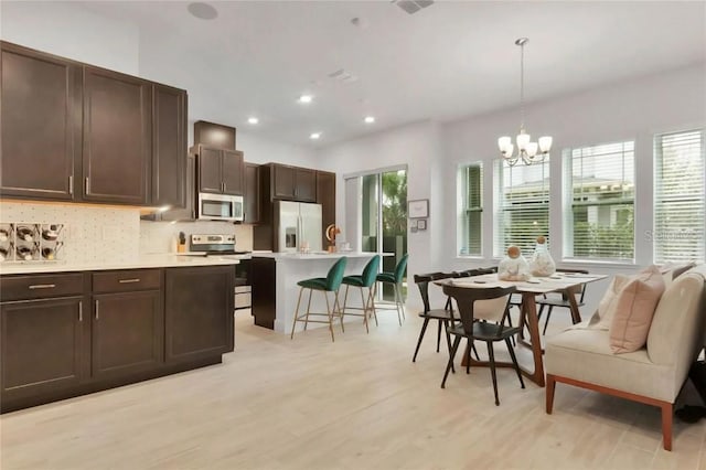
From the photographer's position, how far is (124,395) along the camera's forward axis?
2801 mm

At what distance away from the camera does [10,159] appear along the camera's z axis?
8.72 ft

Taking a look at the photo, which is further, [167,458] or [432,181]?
[432,181]

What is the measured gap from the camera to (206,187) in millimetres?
5969

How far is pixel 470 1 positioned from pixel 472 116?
311 centimetres

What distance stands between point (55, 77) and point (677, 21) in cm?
500

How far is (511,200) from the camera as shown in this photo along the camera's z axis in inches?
233

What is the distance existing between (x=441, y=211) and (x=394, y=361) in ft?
11.1

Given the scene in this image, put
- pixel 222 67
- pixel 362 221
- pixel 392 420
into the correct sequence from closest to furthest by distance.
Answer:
pixel 392 420 < pixel 222 67 < pixel 362 221

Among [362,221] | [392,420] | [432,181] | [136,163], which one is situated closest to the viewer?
[392,420]

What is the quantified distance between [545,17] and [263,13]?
2379mm

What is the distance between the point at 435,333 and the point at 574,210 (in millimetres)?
2554

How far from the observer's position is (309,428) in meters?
2.32

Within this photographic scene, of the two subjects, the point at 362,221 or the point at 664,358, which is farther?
the point at 362,221

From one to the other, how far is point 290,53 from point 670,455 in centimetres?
422

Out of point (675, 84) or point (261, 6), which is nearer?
point (261, 6)

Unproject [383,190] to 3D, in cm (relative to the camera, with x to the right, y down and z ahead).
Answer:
(54, -80, 719)

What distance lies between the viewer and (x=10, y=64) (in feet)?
8.75

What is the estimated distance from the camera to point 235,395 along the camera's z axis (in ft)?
9.23

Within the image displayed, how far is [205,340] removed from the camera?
337 cm

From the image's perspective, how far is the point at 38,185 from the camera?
9.09 ft

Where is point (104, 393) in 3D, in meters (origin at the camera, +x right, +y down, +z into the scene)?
(-1.76, 1.12, 2.84)

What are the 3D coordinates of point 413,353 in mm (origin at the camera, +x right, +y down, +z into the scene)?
(577, 1139, 3854)
